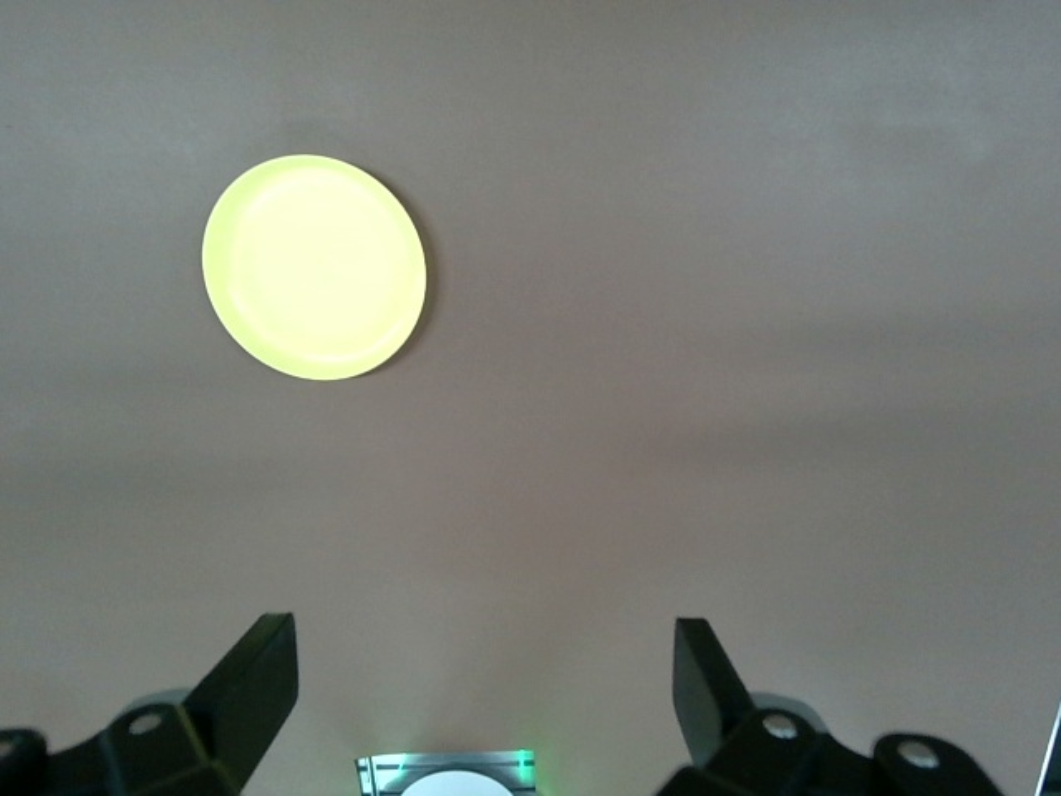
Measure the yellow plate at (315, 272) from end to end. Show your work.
True span ~ 18.5 cm
Endpoints: (314, 156), (314, 378)
Span in pixels = 378 - 156 = 222 px
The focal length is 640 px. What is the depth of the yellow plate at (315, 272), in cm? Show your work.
Distance from the camera = focal length * true span / span in pixels = 640 * 18.5 / 222 = 53.3 cm
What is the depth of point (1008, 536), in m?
0.63
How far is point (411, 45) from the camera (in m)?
0.50
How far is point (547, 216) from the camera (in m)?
0.54
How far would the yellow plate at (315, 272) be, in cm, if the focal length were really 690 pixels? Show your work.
Distance from the camera = focal length * true span / span in pixels = 690 * 18.5 / 222 = 57.5 cm
